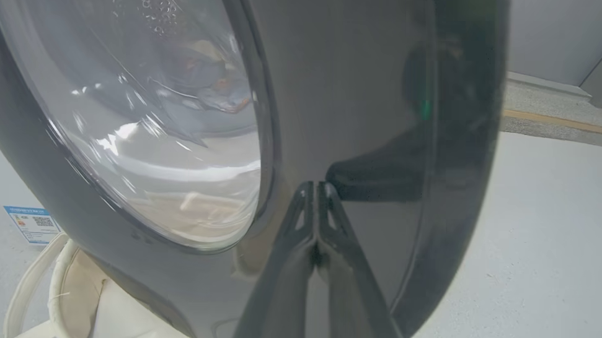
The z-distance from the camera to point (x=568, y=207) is 40.4 inches.
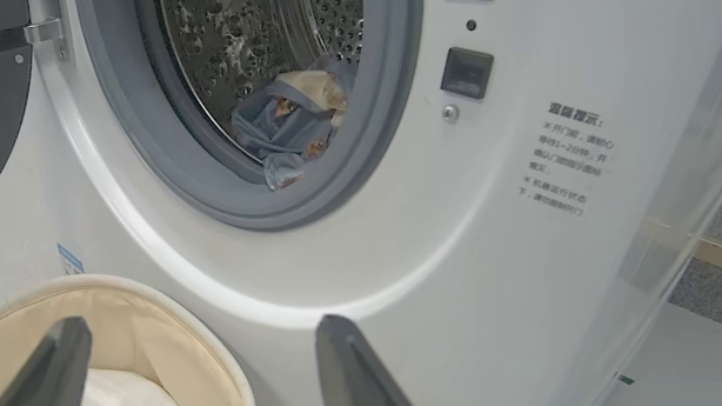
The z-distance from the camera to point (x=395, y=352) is 15.2 inches.
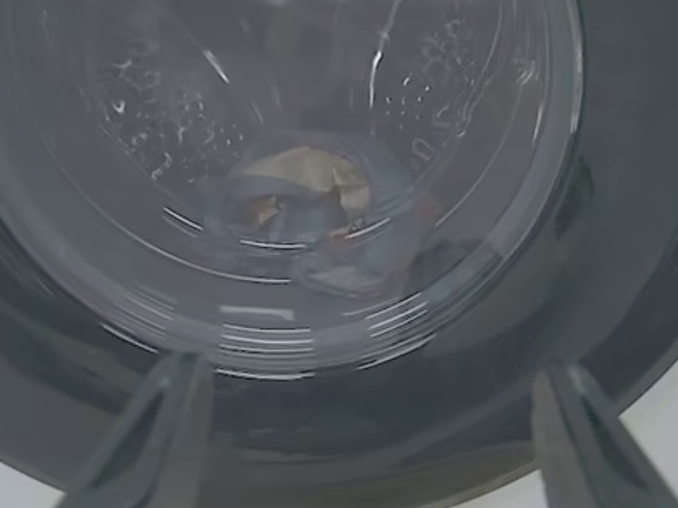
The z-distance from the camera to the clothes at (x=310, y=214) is 17.9 inches.
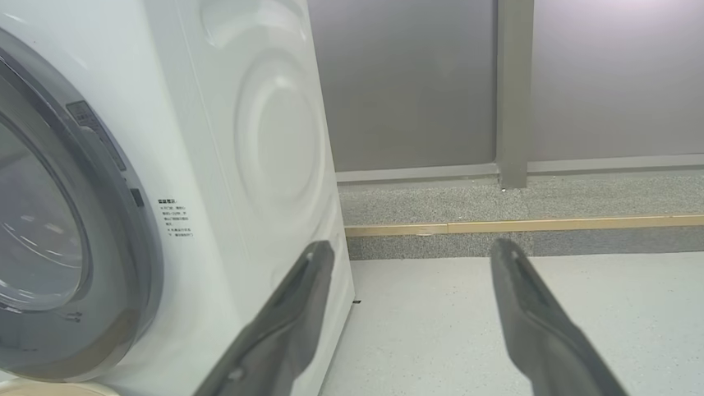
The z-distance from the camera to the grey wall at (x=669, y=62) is 41.6 inches.
